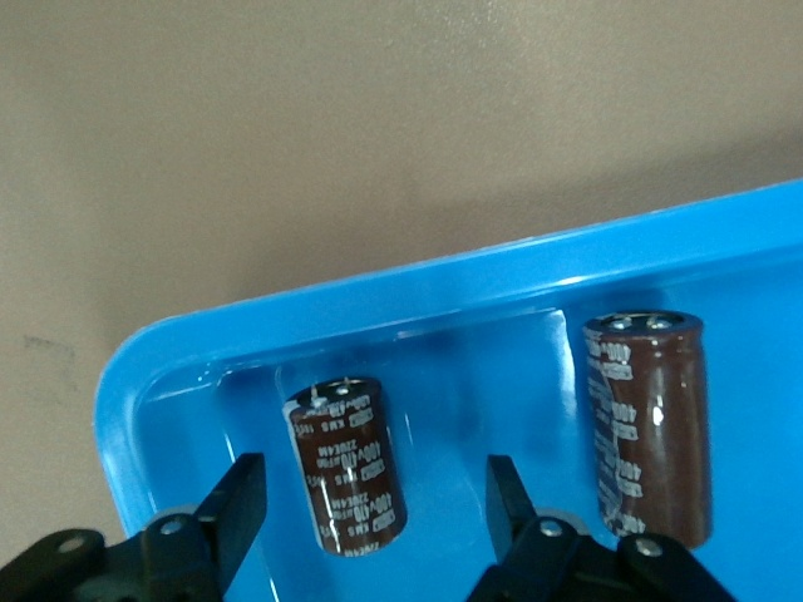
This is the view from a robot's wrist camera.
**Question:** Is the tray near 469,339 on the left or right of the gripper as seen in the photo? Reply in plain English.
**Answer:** Aligning the TCP with the tray near 469,339 requires a shift to the right.

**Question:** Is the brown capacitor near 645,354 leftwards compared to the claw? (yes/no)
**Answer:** no

